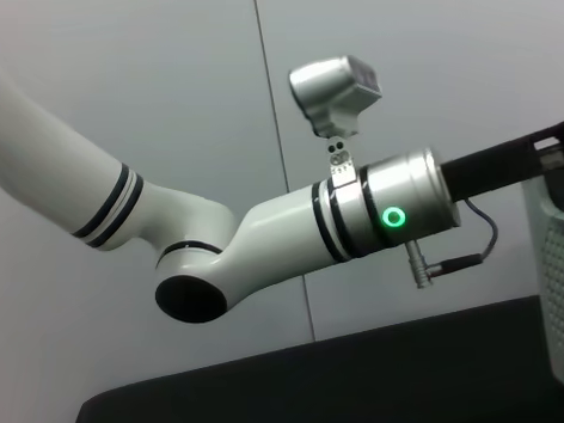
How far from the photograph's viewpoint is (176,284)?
0.50 meters

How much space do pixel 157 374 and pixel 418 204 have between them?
46.0 cm

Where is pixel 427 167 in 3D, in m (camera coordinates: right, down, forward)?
(0.092, -0.028, 0.457)

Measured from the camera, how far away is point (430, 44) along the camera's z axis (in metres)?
0.81

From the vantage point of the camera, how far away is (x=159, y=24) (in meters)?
0.76

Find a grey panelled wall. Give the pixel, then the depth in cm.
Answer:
[402,32], 80.4 cm

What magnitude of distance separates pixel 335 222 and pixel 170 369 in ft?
1.35

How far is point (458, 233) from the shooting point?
2.790 feet

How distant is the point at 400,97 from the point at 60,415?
0.51 metres

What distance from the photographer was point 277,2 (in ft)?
2.55

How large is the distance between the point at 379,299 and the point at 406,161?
15.73 inches

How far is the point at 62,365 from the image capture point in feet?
2.61

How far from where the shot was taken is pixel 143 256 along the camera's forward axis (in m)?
0.80

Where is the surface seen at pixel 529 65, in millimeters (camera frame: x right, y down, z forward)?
(287, -170, 835)

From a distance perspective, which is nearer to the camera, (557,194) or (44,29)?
(557,194)

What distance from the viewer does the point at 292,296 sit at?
826 mm

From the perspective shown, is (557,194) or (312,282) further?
(312,282)

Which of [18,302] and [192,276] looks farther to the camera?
[18,302]
